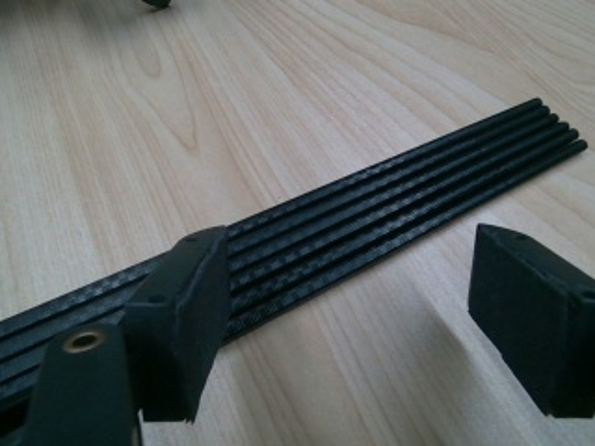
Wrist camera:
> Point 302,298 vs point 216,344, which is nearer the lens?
point 216,344
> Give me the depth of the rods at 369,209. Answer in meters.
0.129
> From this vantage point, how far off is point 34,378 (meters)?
0.108
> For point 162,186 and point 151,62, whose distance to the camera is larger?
point 151,62
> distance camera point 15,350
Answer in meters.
0.111
